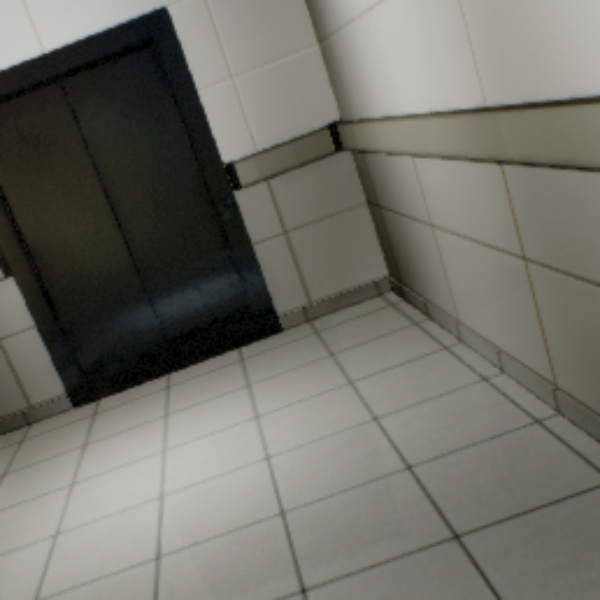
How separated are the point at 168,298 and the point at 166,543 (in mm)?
2374

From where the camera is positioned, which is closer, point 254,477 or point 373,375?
point 254,477

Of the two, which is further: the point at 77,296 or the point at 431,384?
the point at 77,296

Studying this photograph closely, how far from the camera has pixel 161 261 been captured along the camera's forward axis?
16.0 ft

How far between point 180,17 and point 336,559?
3.39 metres

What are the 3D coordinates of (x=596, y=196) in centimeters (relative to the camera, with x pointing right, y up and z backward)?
(76, 26, -206)

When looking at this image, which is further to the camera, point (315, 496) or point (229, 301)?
point (229, 301)

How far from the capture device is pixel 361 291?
16.4 ft

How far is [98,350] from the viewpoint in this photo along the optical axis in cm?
493

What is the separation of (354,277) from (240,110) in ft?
4.25

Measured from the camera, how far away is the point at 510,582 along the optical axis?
2040 millimetres

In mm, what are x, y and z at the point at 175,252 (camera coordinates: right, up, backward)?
(-842, 299, -4882)

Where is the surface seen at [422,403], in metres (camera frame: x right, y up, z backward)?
(0.51, -0.46, -3.27)

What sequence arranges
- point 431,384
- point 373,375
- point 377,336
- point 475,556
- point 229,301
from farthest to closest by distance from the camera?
point 229,301, point 377,336, point 373,375, point 431,384, point 475,556

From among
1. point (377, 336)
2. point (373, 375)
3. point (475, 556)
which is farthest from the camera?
point (377, 336)

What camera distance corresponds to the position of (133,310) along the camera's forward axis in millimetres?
4910

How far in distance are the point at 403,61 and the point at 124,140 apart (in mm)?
2135

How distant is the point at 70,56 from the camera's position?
4.41 meters

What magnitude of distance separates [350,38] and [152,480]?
7.87ft

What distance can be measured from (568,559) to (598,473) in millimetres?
427

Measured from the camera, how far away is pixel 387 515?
2529 millimetres

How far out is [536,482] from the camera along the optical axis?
8.05 feet

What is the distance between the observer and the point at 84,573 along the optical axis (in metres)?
2.76
